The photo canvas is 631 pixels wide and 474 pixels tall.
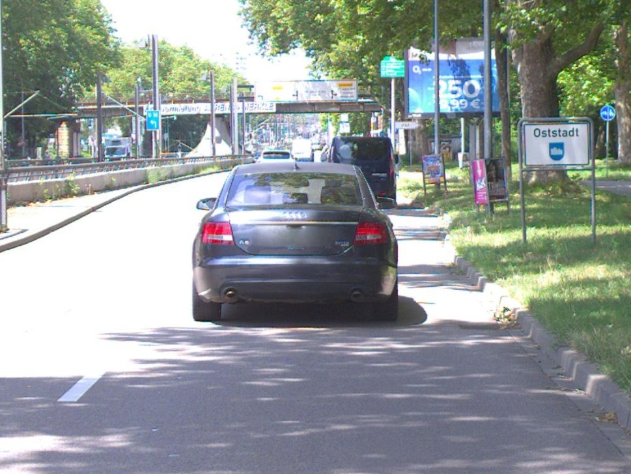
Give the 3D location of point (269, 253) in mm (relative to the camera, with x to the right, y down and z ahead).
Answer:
(-378, 135, 18552)

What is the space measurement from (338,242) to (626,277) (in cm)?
349

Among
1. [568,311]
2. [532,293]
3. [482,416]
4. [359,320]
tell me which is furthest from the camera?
[532,293]

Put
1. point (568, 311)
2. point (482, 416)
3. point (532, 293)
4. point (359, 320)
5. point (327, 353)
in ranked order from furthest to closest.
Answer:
1. point (532, 293)
2. point (359, 320)
3. point (568, 311)
4. point (327, 353)
5. point (482, 416)

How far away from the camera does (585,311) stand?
680 inches

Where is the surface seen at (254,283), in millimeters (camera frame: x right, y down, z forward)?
(-510, 388, 18686)

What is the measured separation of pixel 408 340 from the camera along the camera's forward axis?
57.0ft

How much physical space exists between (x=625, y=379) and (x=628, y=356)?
71 centimetres

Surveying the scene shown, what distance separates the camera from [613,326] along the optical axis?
15426 millimetres

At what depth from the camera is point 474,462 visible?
10.7 metres

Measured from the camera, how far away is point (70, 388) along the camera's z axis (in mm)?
13759

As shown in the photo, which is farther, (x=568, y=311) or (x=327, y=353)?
(x=568, y=311)

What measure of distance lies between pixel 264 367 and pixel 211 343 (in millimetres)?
1870

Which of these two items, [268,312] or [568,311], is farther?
[268,312]

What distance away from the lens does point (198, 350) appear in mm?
16419

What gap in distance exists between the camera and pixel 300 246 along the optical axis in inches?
733

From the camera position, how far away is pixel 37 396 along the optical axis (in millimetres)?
13328

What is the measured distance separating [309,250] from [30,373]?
448 cm

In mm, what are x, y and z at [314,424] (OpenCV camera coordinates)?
(-7, 1000, 12059)

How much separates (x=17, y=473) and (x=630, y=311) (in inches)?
310

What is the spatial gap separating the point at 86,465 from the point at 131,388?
3276 millimetres

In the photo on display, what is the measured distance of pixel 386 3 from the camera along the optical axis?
7476cm

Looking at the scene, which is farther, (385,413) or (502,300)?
(502,300)
